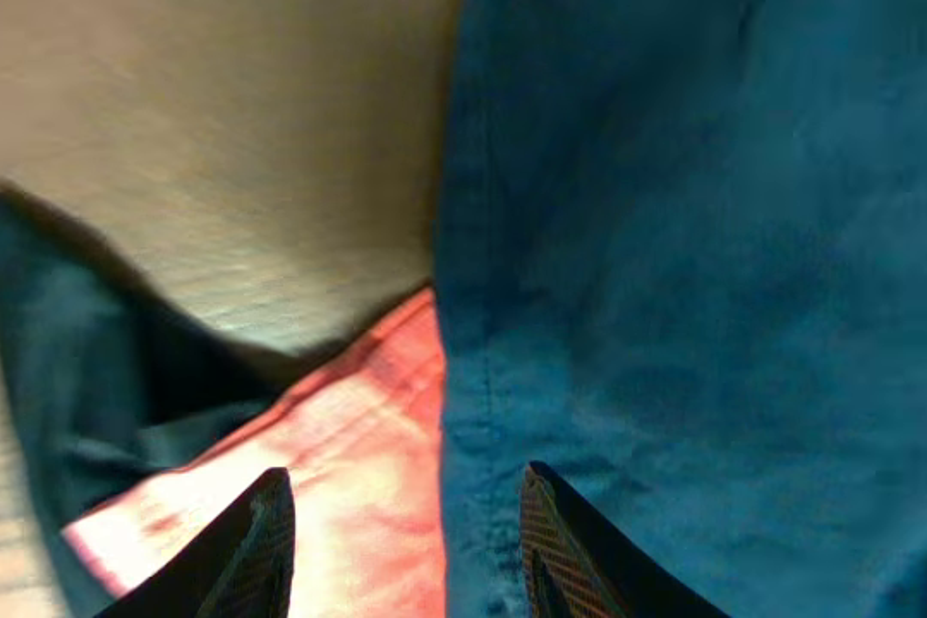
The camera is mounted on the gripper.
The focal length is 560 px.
<question>Determine whether the dark blue garment at (696,260) is within 0.049 metres of the end-effector fingertips.</question>
<answer>nope</answer>
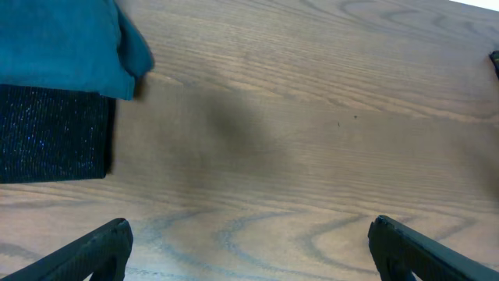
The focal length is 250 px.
<question>Determine whether the blue garment at (73,47) is within 0.18 metres of the end-effector fingertips.</question>
<answer>nope</answer>
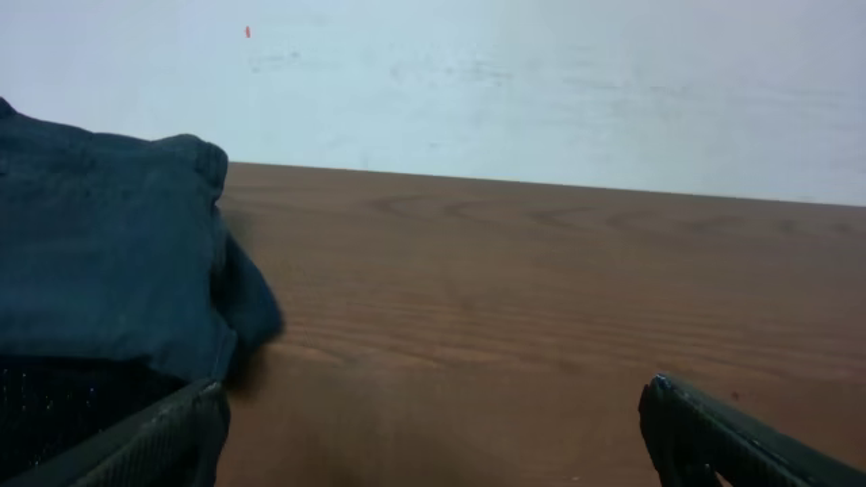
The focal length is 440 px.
<question>Determine whether the navy fabric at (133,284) is within 0.1 metres of the end-effector fingertips.</question>
<answer>nope</answer>
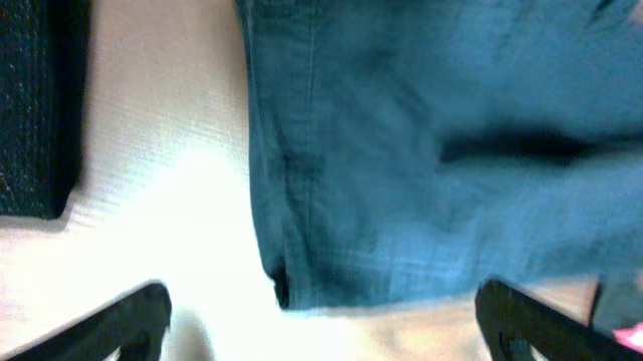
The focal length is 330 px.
<question>Determine whether the dark blue garment at (447,110) is within 0.09 metres of the end-effector fingertips.</question>
<answer>nope</answer>
